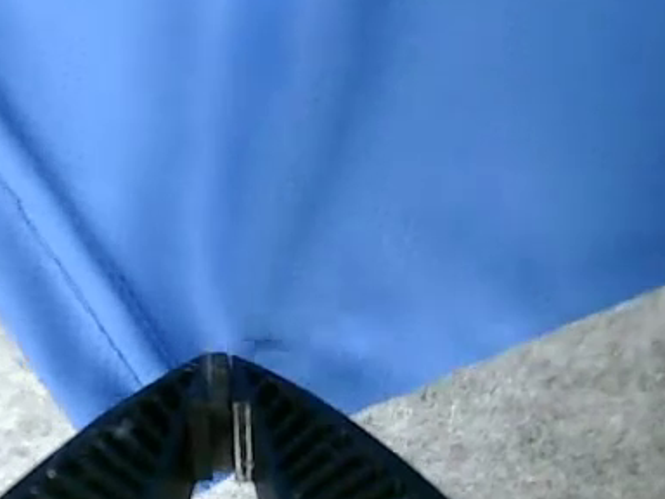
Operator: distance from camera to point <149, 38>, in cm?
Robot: 11 cm.
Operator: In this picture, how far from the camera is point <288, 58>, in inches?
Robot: 5 in.
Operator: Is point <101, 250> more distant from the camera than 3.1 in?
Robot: Yes.
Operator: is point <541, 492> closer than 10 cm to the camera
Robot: No.
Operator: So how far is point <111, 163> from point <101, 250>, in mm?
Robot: 16 mm.
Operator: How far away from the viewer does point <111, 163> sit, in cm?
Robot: 12 cm.
